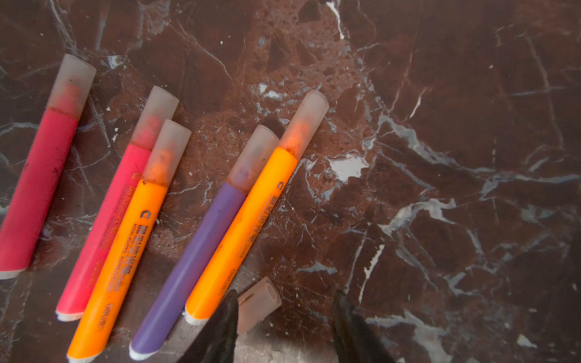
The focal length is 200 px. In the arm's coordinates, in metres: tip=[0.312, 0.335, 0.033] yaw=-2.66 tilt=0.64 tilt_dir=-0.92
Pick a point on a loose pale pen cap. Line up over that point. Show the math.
Loose pale pen cap: at (258, 306)
Going straight down, the gripper lands at: (285, 284)
Gap right in the picture ≈ -0.016 m
Gap up in the picture ≈ -0.011 m
Picture right, in the arm's axes = (cos(yaw), sin(yaw)) = (cos(-2.66), sin(-2.66)) = (-0.886, -0.463)
Picture up, in the arm's axes = (-sin(yaw), cos(yaw)) = (0.463, -0.886)
Move = gap right × picture right + gap up × picture up = -0.016 × (-0.886, -0.463) + (-0.011) × (0.463, -0.886) = (0.009, 0.017) m
Goal = tip + move = (0.312, 0.335) + (0.009, 0.017) = (0.321, 0.352) m
Distance to move = √(0.009² + 0.017²) = 0.019 m
Lined up before moving (within 0.02 m)? 0.019 < 0.02, so yes
